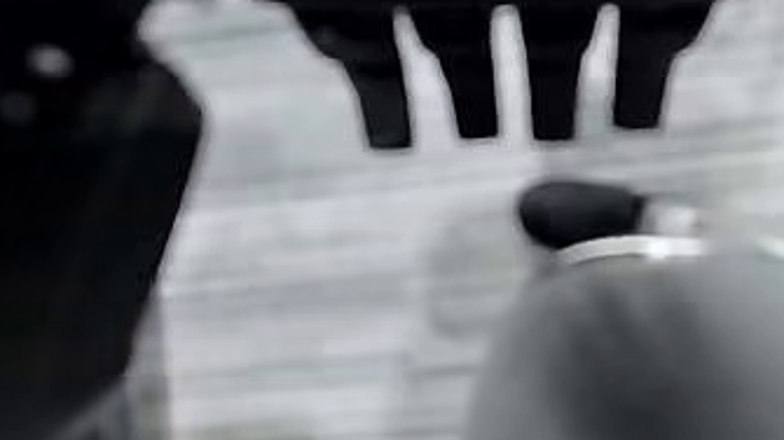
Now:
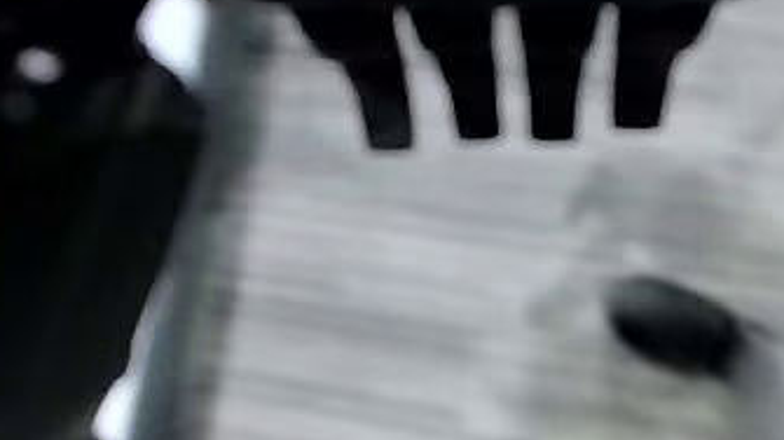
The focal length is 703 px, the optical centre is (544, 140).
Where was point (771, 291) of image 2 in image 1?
[665, 170]
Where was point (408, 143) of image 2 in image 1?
on the gripper
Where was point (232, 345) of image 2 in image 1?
[167, 357]
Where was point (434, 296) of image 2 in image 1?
[354, 258]
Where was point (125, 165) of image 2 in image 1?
on the gripper
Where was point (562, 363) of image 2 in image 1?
[492, 287]
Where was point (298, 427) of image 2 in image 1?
[254, 415]
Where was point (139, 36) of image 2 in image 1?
on the gripper
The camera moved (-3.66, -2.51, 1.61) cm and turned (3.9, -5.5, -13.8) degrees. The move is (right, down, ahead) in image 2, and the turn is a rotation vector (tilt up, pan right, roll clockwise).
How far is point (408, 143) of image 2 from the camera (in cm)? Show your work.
Match in image 1: it moves with the camera, so can't triangulate
Depth ≈ 17.2 cm
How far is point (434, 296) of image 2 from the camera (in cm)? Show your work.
Match in image 1: (354, 258)
Lens distortion: small
With the camera's turn undone = (354, 258) rotated by (-3.9, 5.5, 13.8) degrees = (395, 264)
Shift in x = 395 − 434 = -39 px
Pixels from centre = 395 − 544 = -149 px
Depth = (focal length × move right − pixels from centre × move ahead) / shift = (703 × (-3.66) − (-149) × 1.61) / (-39) = (-2572.98 − (-239.89)) / (-39) = -2333.09 / (-39) = 59.8 cm
